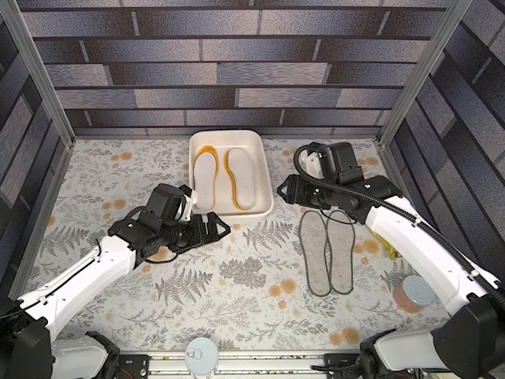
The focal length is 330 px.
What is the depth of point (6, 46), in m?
0.91
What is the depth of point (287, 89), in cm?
112.5
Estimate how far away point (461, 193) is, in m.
0.89
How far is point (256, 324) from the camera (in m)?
0.83
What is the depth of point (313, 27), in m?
0.96
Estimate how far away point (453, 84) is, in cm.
91.9
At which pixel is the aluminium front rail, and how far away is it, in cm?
(271, 370), 77.3 cm
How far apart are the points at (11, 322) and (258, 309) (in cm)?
57.7
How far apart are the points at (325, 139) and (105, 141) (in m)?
0.82
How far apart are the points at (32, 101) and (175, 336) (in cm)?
82.3
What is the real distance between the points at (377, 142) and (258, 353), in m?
0.89
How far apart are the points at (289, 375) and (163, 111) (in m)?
0.88
